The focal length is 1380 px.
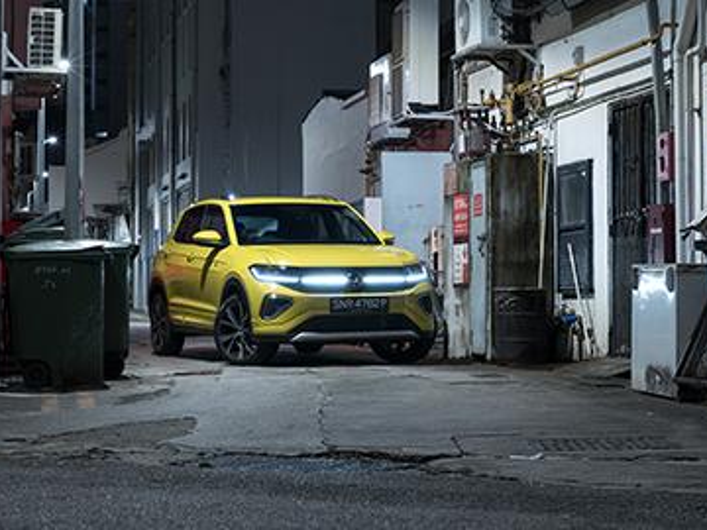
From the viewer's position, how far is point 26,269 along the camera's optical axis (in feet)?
36.1

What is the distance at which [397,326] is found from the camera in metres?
13.6

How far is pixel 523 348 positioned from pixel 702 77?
3.49 m

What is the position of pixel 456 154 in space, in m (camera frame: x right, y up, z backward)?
(1.36, 1.46, -18.16)

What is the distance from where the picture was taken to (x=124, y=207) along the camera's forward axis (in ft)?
166

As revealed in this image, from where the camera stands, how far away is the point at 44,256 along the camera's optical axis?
11.0 m

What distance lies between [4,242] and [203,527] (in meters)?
7.04

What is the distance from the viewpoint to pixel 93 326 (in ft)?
36.5

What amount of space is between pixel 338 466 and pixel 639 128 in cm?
787

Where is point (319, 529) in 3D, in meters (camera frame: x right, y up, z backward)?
(-0.12, -0.96, -4.99)

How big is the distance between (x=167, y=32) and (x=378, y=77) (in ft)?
66.9

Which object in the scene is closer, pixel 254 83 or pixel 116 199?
pixel 254 83

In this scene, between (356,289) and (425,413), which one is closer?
(425,413)

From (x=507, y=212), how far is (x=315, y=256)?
2.70m

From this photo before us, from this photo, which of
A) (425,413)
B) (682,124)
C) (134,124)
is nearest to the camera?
(425,413)

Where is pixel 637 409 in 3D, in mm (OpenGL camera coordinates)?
(1970, -1002, -9609)

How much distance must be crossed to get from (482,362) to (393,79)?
304 inches

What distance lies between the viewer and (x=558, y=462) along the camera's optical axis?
22.9 ft

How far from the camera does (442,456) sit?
7266 millimetres

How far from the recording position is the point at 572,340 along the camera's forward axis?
14.7 m

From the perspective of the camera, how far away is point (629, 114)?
14.1 m

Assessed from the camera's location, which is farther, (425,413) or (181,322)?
(181,322)

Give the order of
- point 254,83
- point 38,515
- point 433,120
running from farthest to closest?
point 254,83 → point 433,120 → point 38,515
